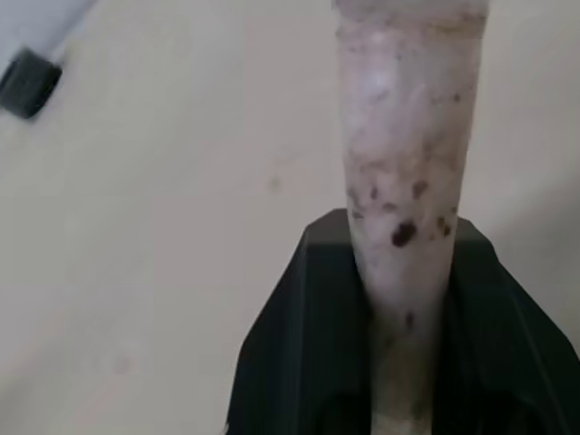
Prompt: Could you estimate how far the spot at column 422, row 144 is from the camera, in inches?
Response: approximately 2.3 in

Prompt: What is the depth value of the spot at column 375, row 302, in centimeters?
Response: approximately 6.8 cm

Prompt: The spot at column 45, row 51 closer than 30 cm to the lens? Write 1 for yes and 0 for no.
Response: 0

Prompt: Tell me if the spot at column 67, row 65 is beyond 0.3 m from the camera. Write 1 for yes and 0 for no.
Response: 1

